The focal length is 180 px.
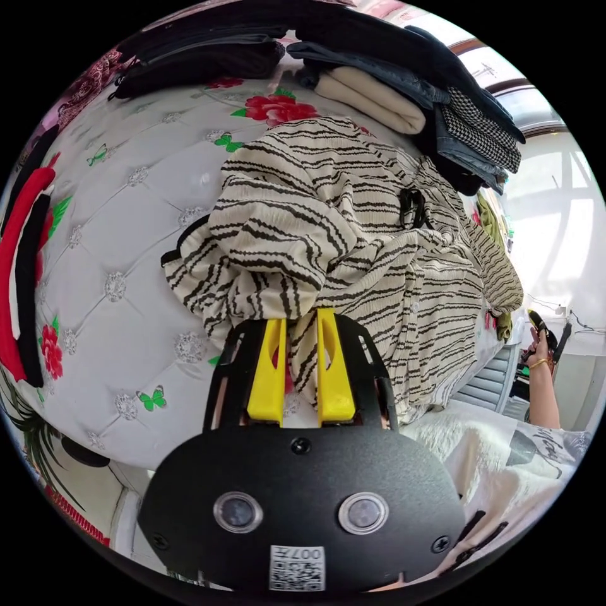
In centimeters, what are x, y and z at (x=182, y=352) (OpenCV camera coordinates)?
(-13.3, 4.7, 16.3)

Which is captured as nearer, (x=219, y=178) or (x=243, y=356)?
(x=243, y=356)

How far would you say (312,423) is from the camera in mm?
201

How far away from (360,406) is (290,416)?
0.545 feet

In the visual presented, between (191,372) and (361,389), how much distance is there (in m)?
0.180

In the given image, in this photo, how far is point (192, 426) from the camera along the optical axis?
0.158 meters

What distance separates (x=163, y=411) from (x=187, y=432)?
37 millimetres

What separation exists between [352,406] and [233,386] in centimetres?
5.0

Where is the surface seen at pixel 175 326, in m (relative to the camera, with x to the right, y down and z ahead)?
(-0.139, 0.019, 0.162)

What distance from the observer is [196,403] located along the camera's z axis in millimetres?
164

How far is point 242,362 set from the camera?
0.261 ft

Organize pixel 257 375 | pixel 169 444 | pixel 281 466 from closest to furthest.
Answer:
1. pixel 281 466
2. pixel 257 375
3. pixel 169 444

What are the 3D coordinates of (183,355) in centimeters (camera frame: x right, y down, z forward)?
(-13.2, 5.1, 16.4)

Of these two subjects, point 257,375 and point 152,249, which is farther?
point 152,249

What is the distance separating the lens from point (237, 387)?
0.068 m

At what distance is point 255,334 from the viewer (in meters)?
0.096

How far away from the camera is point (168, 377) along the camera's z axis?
156 mm

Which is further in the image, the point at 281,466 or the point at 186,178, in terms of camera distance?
the point at 186,178

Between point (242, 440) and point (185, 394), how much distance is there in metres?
0.171

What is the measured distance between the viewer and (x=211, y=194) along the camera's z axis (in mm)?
171

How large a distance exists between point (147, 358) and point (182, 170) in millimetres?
235

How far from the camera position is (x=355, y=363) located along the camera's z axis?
0.081 m

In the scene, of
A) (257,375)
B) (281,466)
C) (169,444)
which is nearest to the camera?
(281,466)
